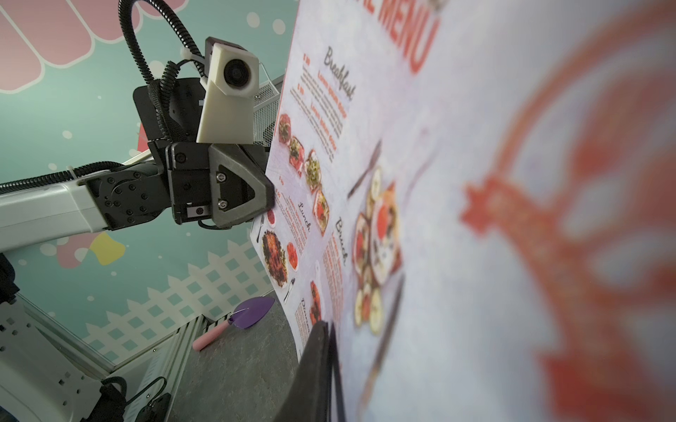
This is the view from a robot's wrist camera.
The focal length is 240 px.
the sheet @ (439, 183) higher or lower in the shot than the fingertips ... higher
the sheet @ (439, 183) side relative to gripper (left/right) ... right
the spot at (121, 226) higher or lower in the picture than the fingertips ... higher
